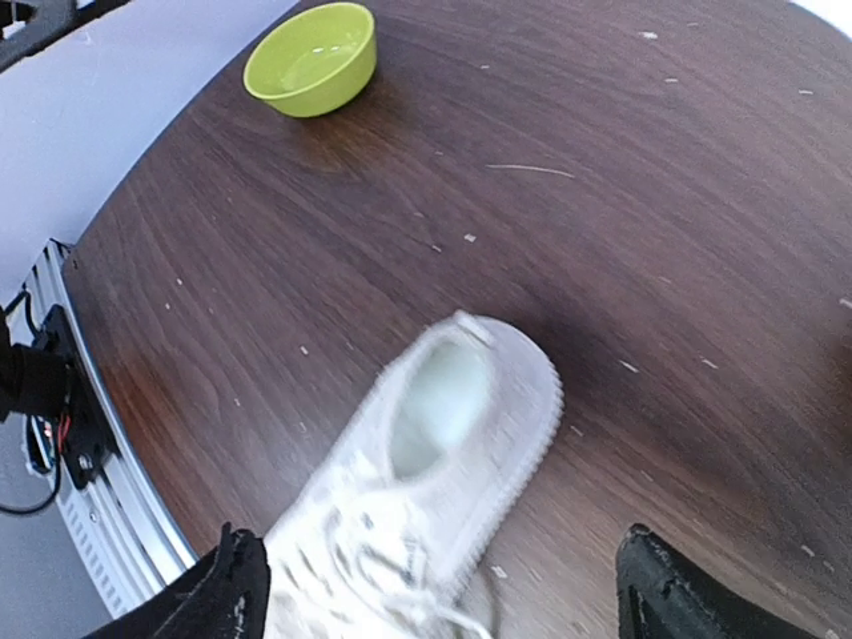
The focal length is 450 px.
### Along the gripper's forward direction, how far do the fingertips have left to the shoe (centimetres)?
5.6 centimetres

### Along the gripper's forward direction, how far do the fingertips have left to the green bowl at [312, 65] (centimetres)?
34.0 centimetres

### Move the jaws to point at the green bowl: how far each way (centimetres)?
left 10.8 centimetres / up 15.0 centimetres

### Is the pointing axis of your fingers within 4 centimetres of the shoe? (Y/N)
N

